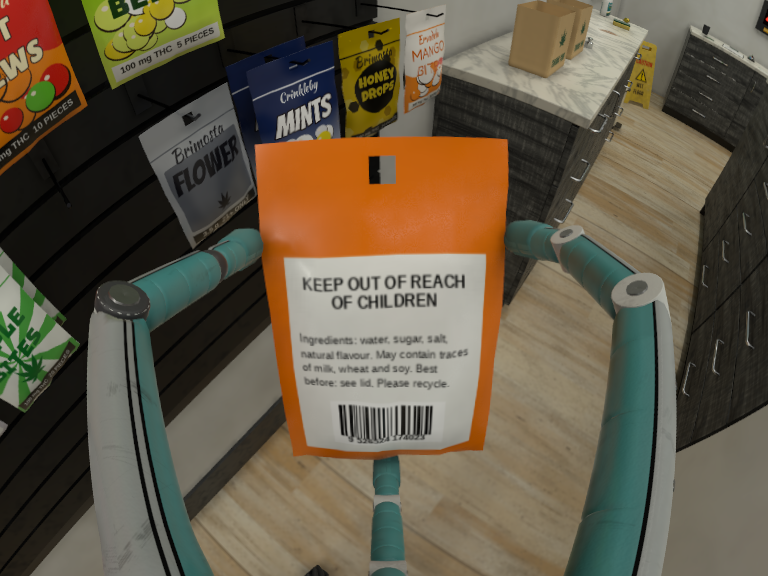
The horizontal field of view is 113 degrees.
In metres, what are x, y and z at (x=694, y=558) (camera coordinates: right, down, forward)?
(0.699, 0.609, 0.517)

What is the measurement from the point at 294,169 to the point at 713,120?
407.5 cm

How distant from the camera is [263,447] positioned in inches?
46.84

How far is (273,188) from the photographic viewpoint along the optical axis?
15.8cm

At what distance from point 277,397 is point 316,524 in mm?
427

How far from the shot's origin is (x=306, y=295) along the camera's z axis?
0.166 metres

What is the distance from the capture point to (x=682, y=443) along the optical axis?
0.909m

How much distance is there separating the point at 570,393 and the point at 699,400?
49.1cm

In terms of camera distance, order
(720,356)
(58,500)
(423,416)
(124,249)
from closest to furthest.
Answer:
(423,416)
(124,249)
(58,500)
(720,356)

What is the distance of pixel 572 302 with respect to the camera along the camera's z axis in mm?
1525

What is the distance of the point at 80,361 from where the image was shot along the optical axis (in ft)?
1.538

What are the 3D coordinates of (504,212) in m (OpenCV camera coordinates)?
(0.053, -0.033, 0.163)

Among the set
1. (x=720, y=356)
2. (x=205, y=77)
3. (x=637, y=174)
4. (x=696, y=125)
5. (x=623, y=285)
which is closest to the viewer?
(x=623, y=285)

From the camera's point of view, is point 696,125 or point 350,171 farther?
point 696,125

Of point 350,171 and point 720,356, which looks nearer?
point 350,171

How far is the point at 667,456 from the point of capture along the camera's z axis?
0.148 feet

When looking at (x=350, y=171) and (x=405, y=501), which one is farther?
(x=405, y=501)

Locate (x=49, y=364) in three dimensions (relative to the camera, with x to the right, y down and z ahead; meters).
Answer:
(-0.342, 0.078, 0.287)

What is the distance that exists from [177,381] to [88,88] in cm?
57.1

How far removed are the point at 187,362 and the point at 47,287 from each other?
1.161 ft

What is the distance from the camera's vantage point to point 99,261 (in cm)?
43.6

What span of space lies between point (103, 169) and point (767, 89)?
2.625 metres

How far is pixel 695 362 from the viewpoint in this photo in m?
1.123
